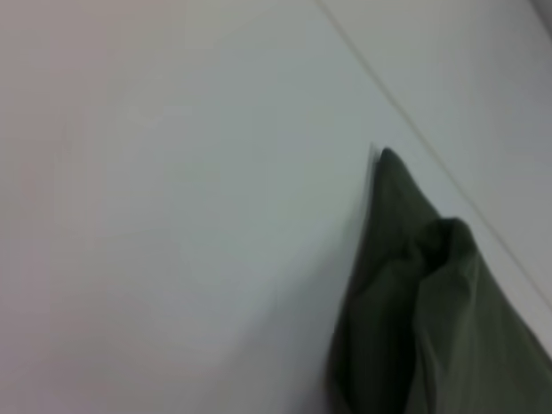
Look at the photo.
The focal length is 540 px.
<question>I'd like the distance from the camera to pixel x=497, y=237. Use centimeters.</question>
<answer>About 42 cm.</answer>
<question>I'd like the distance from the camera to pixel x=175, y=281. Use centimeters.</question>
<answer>About 19 cm.</answer>
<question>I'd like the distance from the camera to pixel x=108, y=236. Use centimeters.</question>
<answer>About 18 cm.</answer>
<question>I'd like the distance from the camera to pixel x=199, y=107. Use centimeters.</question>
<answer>About 23 cm.</answer>
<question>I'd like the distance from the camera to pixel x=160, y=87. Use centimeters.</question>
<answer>About 22 cm.</answer>
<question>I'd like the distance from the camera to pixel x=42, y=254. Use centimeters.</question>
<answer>About 16 cm.</answer>
